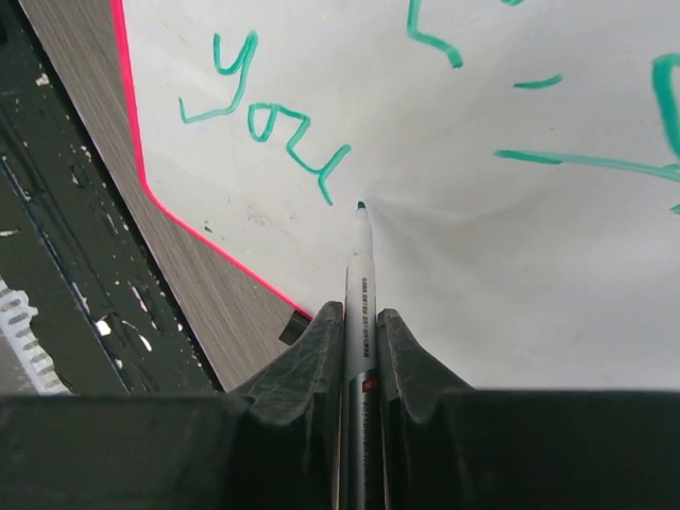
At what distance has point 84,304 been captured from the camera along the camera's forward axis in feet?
1.146

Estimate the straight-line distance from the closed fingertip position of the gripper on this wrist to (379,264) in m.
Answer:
0.074

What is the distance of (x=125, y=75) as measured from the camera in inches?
8.75

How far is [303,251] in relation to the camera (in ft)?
0.824

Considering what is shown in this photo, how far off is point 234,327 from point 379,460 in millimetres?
254

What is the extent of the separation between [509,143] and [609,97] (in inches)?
1.21

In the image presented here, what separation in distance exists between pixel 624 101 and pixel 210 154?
0.597 feet

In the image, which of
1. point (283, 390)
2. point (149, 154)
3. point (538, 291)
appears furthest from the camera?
point (149, 154)

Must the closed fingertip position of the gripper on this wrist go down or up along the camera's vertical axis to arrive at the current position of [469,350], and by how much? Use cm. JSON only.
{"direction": "down", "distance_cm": 2.9}

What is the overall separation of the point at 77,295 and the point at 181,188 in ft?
0.466

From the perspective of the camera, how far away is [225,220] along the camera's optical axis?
0.901 feet

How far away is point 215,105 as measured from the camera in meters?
0.203

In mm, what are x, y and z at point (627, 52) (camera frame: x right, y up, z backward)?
(68, 48, -103)

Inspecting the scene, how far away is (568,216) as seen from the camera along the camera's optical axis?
0.469ft

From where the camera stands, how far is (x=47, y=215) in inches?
13.53

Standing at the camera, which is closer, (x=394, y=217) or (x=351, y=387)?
(x=351, y=387)

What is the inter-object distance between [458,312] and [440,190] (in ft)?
0.237

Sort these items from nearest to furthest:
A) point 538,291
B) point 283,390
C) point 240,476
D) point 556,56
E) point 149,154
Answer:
point 240,476 < point 283,390 < point 556,56 < point 538,291 < point 149,154

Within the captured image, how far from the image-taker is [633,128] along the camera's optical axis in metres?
0.114

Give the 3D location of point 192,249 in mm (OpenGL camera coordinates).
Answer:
(-104, 4, -336)

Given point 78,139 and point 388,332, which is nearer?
point 388,332

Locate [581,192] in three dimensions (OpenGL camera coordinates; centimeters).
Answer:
(7.4, 1.9, -13.5)

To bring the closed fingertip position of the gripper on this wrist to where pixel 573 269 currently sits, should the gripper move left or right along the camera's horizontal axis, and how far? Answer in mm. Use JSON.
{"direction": "right", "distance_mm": 76}

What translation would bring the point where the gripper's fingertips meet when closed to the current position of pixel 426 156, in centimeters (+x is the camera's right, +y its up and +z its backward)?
(2.3, 5.4, -1.0)

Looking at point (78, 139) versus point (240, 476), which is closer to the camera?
point (240, 476)

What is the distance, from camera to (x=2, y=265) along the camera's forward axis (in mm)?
350

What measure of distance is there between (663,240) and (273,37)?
141 mm
